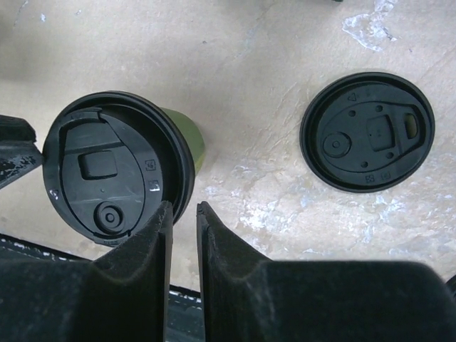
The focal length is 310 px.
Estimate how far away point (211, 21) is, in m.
0.243
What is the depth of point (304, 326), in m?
0.030
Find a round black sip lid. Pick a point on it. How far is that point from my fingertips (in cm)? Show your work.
Where the fingertips would meet: at (184, 207), depth: about 15.0 cm
Round black sip lid: at (367, 125), depth: about 21.7 cm
Ahead = object depth - fingertip depth = 21.7 - 15.0 = 6.7 cm
Right of the fingertips: about 12.9 cm
Down from the fingertips: about -5.1 cm
Straight-line distance = sqrt(ahead^2 + right^2 + down^2) = sqrt(6.7^2 + 12.9^2 + (-5.1)^2) = 15.4 cm
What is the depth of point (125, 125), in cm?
14.9
